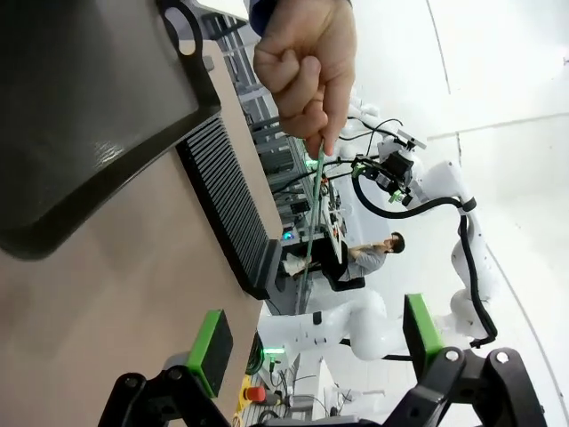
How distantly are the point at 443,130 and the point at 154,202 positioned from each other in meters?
4.327

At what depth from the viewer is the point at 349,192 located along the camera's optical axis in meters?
2.606

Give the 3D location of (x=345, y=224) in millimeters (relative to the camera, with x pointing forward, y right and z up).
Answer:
(2613, 497, -53)

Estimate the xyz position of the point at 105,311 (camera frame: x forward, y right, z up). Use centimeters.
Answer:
(29.5, -19.0, -9.9)

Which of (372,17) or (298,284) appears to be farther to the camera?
(298,284)

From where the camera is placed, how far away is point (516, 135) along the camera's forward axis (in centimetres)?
368.8

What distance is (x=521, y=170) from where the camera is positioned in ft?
12.806

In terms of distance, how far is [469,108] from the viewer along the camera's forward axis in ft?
12.018

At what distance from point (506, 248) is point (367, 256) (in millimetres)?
2126

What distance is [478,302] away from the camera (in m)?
0.715

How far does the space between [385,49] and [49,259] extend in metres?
4.111

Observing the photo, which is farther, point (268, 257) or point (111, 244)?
point (268, 257)

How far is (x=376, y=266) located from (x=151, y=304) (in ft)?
10.208

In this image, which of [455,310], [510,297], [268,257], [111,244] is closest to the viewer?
[111,244]

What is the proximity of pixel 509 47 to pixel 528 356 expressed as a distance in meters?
3.732

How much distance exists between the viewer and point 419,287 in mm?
3641

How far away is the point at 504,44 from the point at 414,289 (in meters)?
3.430

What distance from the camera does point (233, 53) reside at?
326.2 centimetres

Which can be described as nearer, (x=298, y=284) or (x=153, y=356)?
(x=153, y=356)

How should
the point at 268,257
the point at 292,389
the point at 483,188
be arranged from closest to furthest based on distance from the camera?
the point at 268,257 < the point at 292,389 < the point at 483,188

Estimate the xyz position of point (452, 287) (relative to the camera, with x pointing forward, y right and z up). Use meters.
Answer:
(3.490, 2.026, -0.843)

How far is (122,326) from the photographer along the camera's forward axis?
0.313 m

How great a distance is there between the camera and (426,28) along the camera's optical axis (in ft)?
10.566
